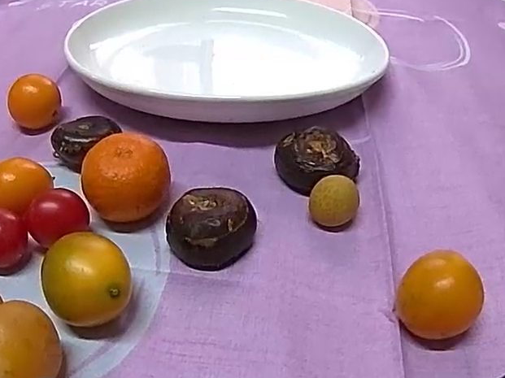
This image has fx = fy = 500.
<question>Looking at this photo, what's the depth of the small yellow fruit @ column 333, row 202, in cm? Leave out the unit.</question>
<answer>24.7</answer>
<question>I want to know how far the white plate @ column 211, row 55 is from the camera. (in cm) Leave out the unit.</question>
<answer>39.3</answer>
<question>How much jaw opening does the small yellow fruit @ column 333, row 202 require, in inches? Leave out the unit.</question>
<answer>1.0</answer>
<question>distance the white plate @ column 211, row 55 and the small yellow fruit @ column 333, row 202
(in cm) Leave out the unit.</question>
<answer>21.6</answer>
